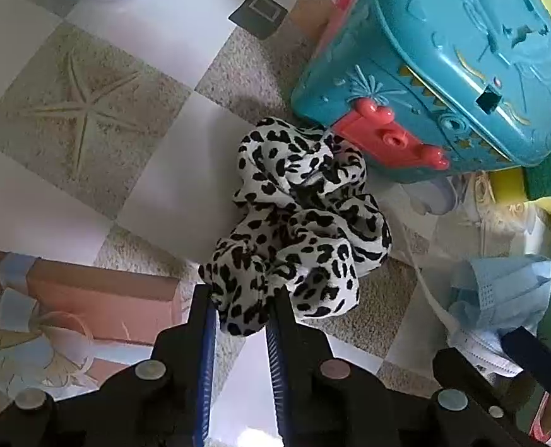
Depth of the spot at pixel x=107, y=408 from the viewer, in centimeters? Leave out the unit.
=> 7
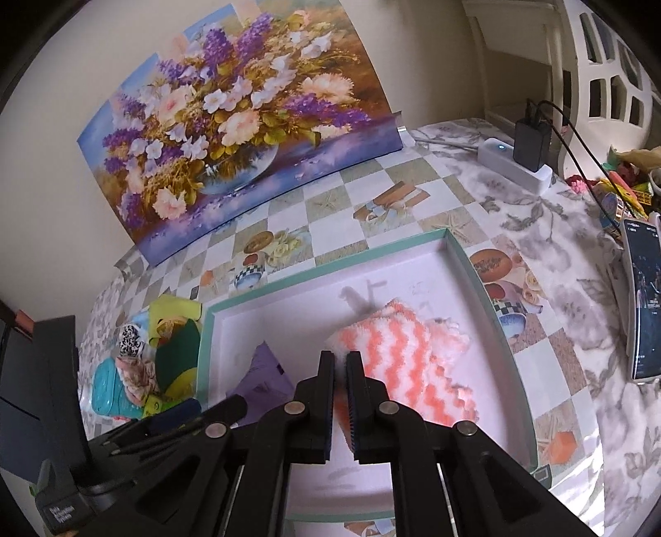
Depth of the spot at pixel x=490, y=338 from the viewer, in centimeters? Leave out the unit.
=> 18
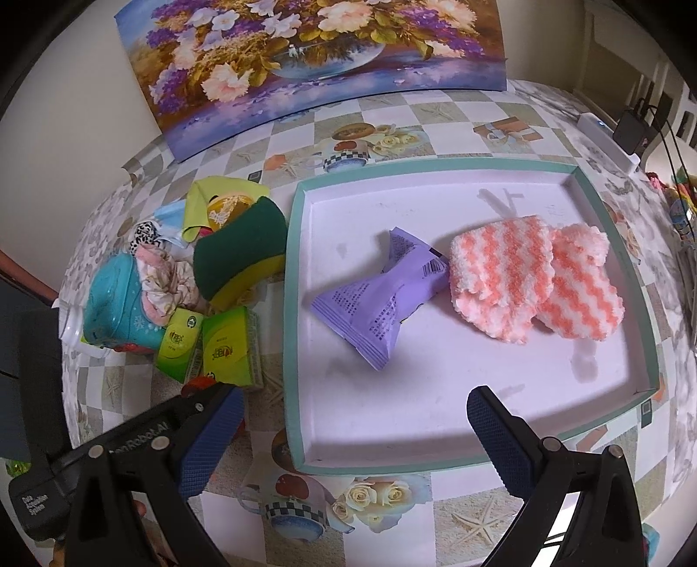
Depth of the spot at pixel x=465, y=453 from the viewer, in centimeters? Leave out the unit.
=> 15
